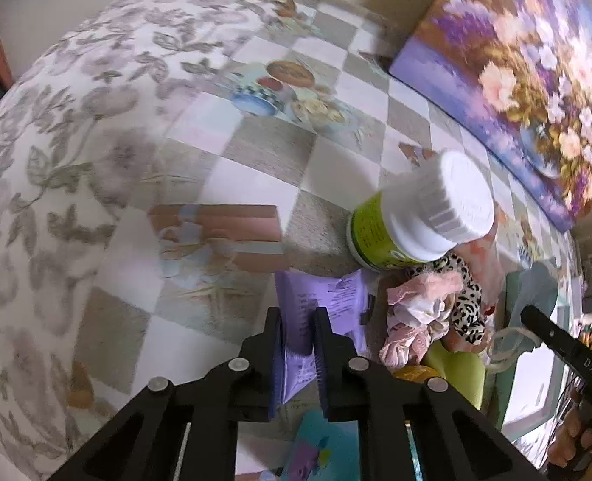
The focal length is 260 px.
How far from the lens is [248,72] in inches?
8.71

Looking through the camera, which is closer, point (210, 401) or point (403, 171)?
point (210, 401)

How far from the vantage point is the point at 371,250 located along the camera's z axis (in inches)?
6.64

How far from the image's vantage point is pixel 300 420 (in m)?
0.152

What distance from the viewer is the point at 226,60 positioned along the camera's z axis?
0.720ft

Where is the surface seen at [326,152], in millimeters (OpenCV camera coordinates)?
(27, -78, 218)

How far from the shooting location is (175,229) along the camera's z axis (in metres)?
0.163

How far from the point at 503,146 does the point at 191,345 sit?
0.503m

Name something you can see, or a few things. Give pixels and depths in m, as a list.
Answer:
- white-capped green bottle (418, 216): 0.125 m
- purple packet (321, 296): 0.131 m
- pink frilly cloth (414, 317): 0.154 m

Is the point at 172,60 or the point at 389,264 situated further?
the point at 172,60

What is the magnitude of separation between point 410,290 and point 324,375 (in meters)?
0.093

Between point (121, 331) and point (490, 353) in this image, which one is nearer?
point (121, 331)

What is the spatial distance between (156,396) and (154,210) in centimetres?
13.6

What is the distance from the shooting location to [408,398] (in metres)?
0.064

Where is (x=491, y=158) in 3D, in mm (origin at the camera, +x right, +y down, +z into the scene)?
(323, -139, 325)

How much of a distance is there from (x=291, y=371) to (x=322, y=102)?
9.35 inches

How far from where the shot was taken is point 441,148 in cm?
27.7

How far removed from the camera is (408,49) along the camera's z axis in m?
0.254
